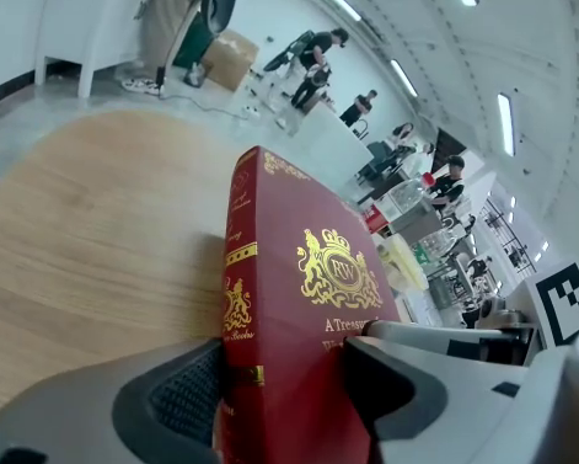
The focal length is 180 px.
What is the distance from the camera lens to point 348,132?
7.260 ft

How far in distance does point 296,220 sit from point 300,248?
0.02m

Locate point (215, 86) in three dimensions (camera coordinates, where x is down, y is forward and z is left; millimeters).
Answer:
(-1728, 1827, 839)

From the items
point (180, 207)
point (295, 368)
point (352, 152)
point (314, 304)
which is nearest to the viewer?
point (295, 368)

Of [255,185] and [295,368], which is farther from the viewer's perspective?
[255,185]

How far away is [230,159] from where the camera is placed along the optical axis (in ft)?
0.94

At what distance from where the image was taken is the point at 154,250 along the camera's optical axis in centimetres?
13.7

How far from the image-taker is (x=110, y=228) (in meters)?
0.12

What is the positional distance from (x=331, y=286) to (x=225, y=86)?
9.141 feet

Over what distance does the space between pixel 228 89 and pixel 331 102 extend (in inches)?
146.92

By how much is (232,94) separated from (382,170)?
116.11 inches

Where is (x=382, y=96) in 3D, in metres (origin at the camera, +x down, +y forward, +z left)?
(-3.795, 4.351, -2.588)

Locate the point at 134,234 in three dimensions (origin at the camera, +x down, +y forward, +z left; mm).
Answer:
(-1, 131, 132)

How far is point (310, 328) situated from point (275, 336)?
0.02m

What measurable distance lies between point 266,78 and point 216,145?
567.3cm

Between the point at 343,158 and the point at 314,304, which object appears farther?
the point at 343,158

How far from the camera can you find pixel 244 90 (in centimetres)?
244.0

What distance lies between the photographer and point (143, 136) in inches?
7.57

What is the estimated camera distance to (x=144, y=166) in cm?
17.2

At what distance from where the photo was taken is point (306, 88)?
3838 mm

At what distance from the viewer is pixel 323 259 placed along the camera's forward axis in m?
0.11

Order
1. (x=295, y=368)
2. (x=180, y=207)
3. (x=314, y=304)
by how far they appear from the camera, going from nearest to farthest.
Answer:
(x=295, y=368), (x=314, y=304), (x=180, y=207)

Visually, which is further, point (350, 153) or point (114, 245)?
point (350, 153)
